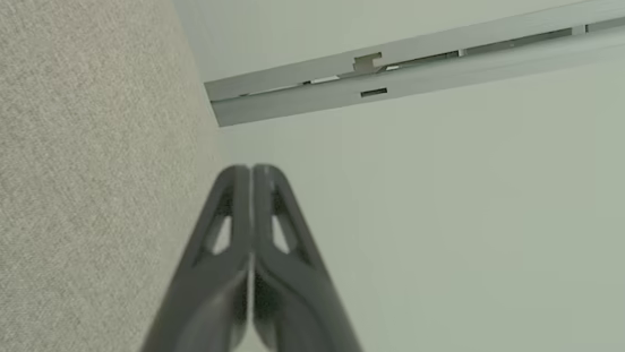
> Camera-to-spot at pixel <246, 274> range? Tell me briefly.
Estimated at 0.076 m.
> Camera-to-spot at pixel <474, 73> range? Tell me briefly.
Estimated at 0.743 m.
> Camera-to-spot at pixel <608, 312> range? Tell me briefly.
Estimated at 0.974 m.
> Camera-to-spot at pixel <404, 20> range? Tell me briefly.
Estimated at 0.702 m.
